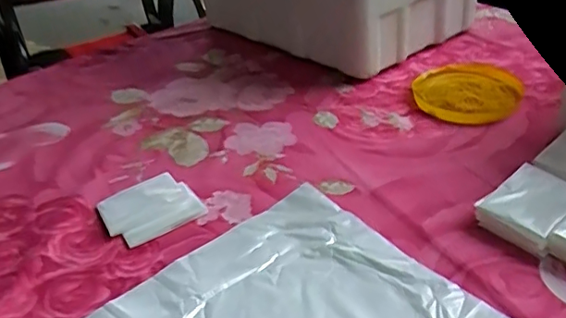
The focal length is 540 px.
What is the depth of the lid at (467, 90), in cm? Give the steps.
Opposite edges: (412, 93), (524, 93)
Real span ≈ 14.4 cm
Span in the image = 524 - 412 = 112 px
Depth = focal length * real span / span in the image = 540 * 14.4 / 112 = 69.4 cm
